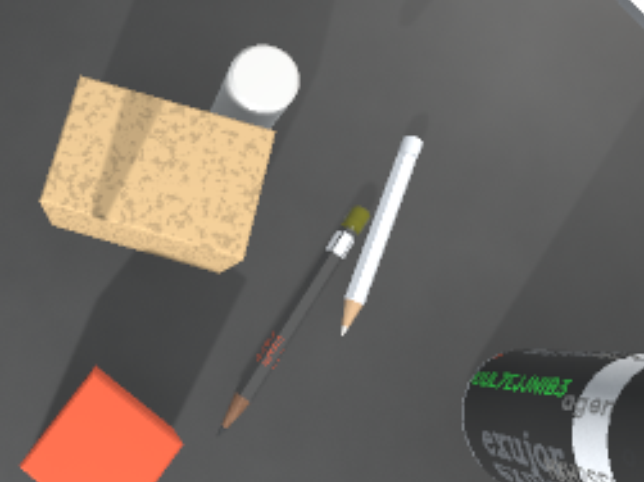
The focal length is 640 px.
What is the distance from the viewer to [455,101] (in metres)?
0.30

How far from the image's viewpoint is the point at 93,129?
0.20 metres

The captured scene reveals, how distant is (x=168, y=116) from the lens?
8.17 inches

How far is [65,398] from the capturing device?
22.8 cm

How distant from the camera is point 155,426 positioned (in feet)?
0.67

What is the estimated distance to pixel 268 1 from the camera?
27.9 cm

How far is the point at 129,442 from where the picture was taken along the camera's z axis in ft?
0.65
